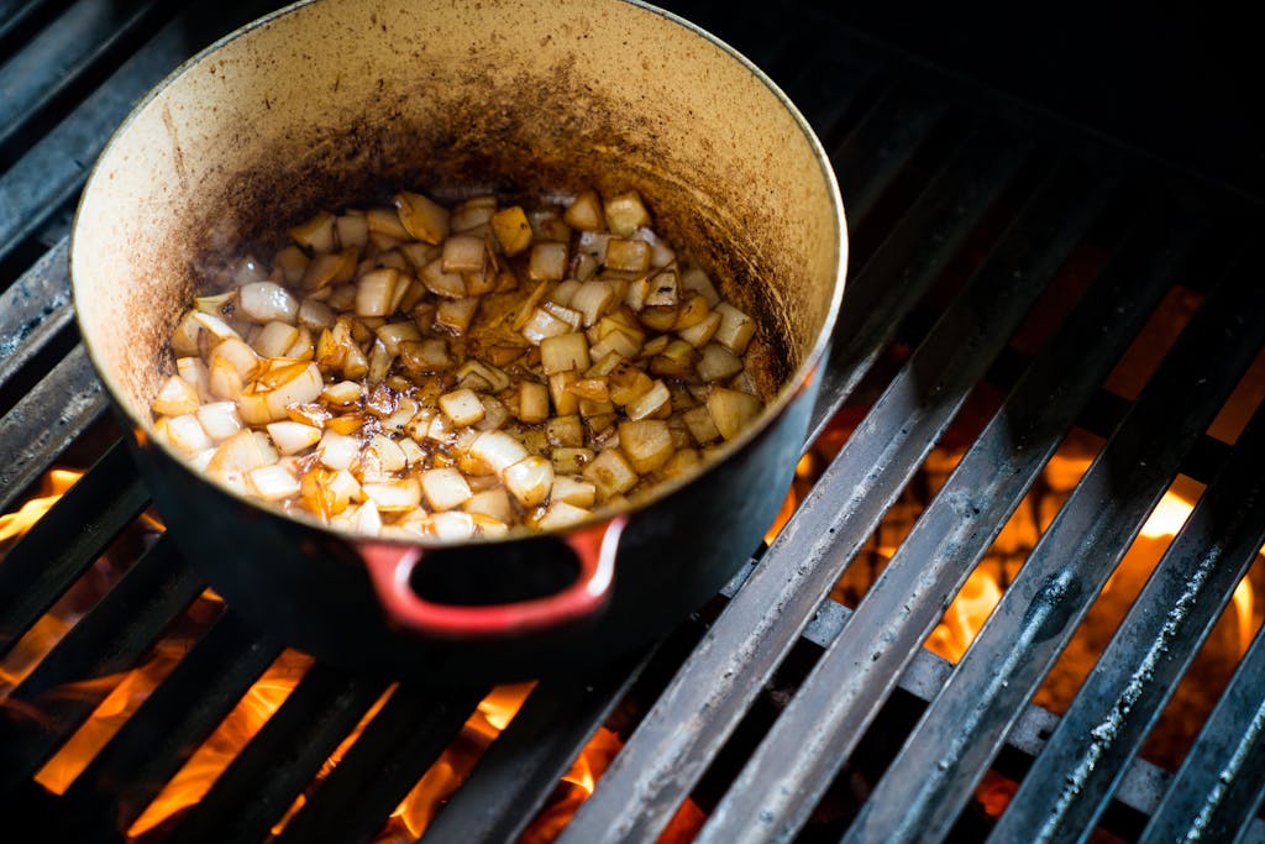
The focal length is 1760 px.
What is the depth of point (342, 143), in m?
0.73
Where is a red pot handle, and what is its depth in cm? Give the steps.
Location: (497, 616)
Edges: (378, 597), (612, 580)
Size in the image = √((612 - 378)² + (597 - 580)²) = 235 px
Real size ≈ 7.1 cm
Depth = focal length · real size / size in the image = 1760 · 7.1 / 235 = 53.2 cm
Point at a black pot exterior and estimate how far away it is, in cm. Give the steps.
Location: (353, 614)
Edges: (211, 583), (757, 543)
Size in the image = √((757 - 211)² + (583 - 543)²) = 547 px
Real size ≈ 17.9 cm
Depth = focal length · real size / size in the image = 1760 · 17.9 / 547 = 57.6 cm
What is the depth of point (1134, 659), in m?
0.67
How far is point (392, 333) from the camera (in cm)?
72.1
